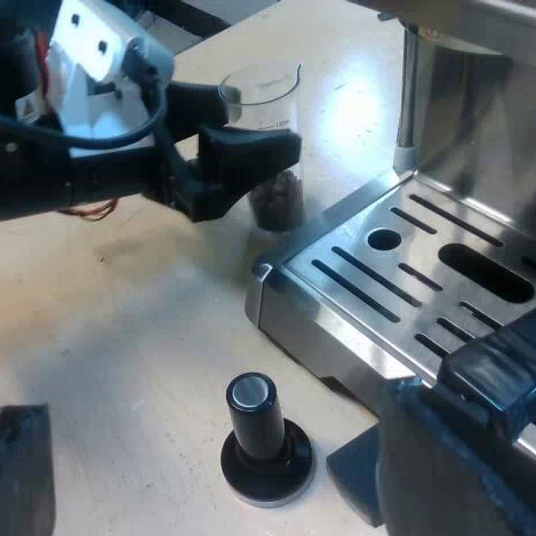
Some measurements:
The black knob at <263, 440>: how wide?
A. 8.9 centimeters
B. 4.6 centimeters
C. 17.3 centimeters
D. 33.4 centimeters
B. 4.6 centimeters
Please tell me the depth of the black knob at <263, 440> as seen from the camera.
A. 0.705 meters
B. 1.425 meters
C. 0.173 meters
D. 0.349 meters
D. 0.349 meters
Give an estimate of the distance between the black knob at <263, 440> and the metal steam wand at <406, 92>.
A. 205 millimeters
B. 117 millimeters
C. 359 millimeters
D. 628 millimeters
A. 205 millimeters
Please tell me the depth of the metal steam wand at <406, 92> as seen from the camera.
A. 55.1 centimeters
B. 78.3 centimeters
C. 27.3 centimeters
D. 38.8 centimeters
D. 38.8 centimeters
